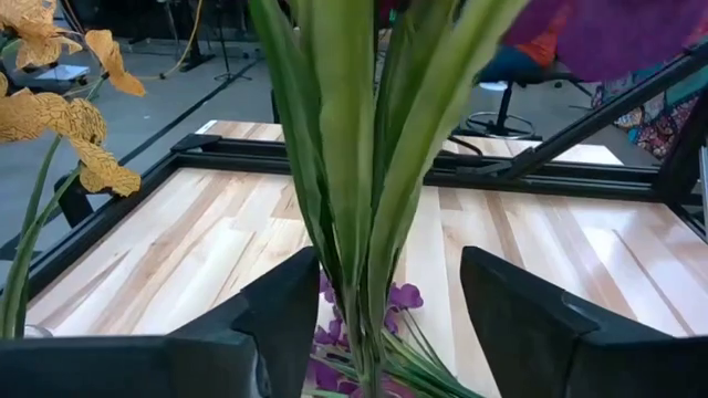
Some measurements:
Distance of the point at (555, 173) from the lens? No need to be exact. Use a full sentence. The distance between the lens and the point at (555, 173) is 55 centimetres.
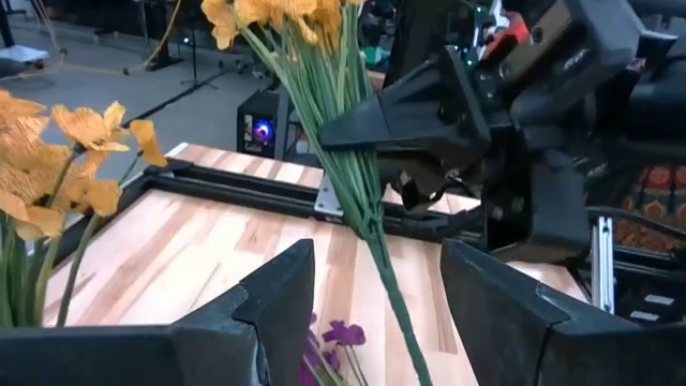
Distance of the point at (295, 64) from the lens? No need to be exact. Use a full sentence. The distance between the lens and the point at (295, 64) is 18 centimetres.
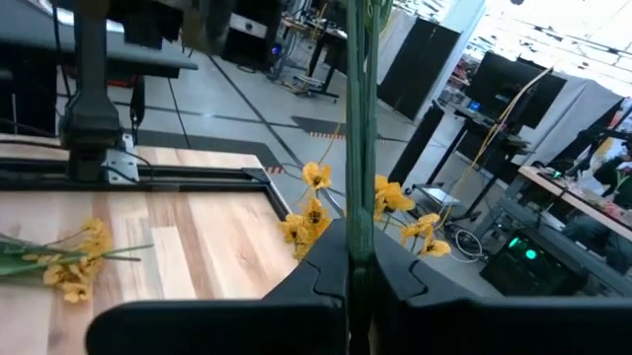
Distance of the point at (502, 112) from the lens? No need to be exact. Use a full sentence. The distance between the lens and the point at (502, 112) is 299 centimetres.
